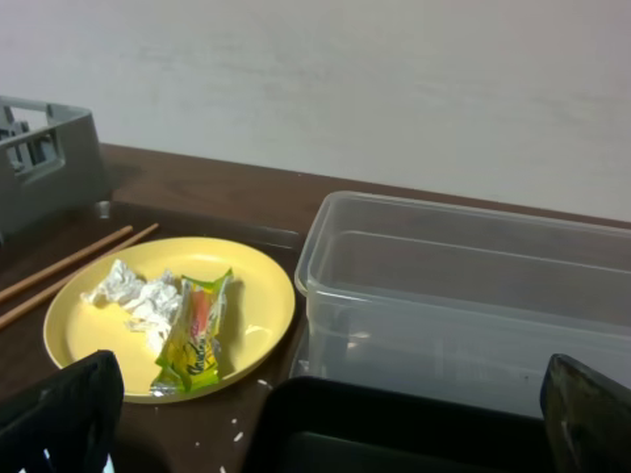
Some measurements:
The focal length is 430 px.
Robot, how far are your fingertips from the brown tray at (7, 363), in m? Something like 0.304 m.
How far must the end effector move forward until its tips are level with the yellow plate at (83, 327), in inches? Approx. 7.6 in.
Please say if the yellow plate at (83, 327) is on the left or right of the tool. I'd say left.
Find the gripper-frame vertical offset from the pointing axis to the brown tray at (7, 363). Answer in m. In the gripper frame, the vertical correction needed to align with the brown tray at (7, 363) is 0.133 m down.
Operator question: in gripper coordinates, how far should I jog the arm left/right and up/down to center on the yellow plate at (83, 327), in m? It's 0.187 m to the left and 0.128 m down in the gripper's frame.
